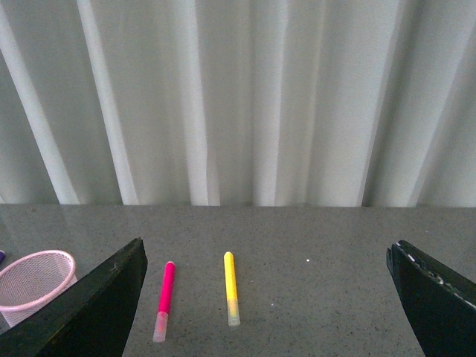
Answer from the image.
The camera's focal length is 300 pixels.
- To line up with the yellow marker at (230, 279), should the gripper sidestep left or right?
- Left.
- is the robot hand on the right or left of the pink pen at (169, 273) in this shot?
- Right.
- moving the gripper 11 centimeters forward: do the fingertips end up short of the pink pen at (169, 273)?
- Yes.
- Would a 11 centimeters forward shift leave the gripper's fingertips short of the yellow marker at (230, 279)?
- Yes.
